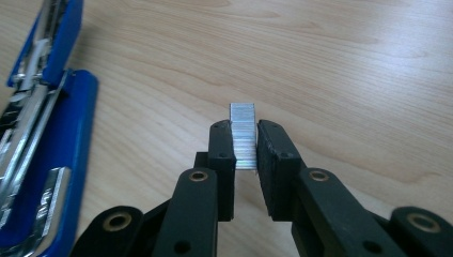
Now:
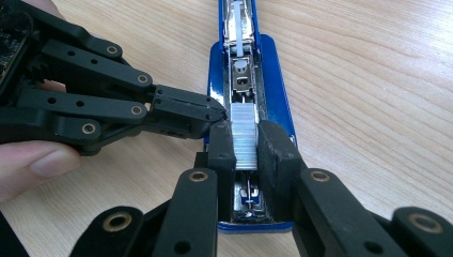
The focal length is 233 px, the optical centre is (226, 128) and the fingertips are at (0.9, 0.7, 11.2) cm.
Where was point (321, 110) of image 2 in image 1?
[121, 139]
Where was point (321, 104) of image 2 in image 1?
[123, 133]
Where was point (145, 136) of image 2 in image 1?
out of view
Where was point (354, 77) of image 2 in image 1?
[160, 105]
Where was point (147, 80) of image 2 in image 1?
out of view
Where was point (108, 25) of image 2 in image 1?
out of view
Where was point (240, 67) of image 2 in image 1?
[12, 101]
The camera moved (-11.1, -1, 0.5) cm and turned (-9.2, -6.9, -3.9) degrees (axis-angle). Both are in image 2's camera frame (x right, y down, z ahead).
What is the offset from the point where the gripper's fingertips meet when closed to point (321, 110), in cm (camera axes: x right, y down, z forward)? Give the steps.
Match in image 1: (121, 139)
Lens distortion: small
With the camera's turn undone = (121, 139) rotated by (9.2, 6.9, 3.9) degrees = (153, 96)
Disparity in x = 153 - 321 = -168 px
Pixels from centre = 153 - 226 = -73 px
Depth = (focal length * move right - pixels from centre * move ahead) / disparity = (233 * (-11.1) - (-73) * 0.5) / (-168) = (-2586.3 - (-36.5)) / (-168) = -2549.8 / (-168) = 15.2 cm
Right of the camera = (x - centre x) * depth / focal length = (321 - 226) * 15.2 / 233 = 6.2 cm
Down from the camera = (y - centre y) * depth / focal length = (110 - 128) * 15.2 / 233 = -1.2 cm
Offset = (right, down, depth) - fingertips = (6.2, -1.2, 15.2) - (0.9, 0.7, 11.2) = (5.3, -1.9, 4.0) cm
If I closed now, would that point be between the fingertips? no
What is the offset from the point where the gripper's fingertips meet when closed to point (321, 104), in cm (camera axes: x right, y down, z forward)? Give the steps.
Match in image 1: (123, 133)
Lens distortion: small
With the camera's turn undone = (123, 133) rotated by (9.2, 6.9, 3.9) degrees = (155, 90)
Disparity in x = 155 - 321 = -166 px
Pixels from centre = 155 - 226 = -71 px
Depth = (focal length * move right - pixels from centre * move ahead) / disparity = (233 * (-11.1) - (-71) * 0.5) / (-166) = (-2586.3 - (-35.5)) / (-166) = -2550.8 / (-166) = 15.4 cm
Right of the camera = (x - centre x) * depth / focal length = (321 - 226) * 15.4 / 233 = 6.3 cm
Down from the camera = (y - centre y) * depth / focal length = (104 - 128) * 15.4 / 233 = -1.6 cm
Offset = (right, down, depth) - fingertips = (6.3, -1.6, 15.4) - (0.9, 0.7, 11.2) = (5.4, -2.3, 4.2) cm
If I closed now, would that point be between the fingertips? no
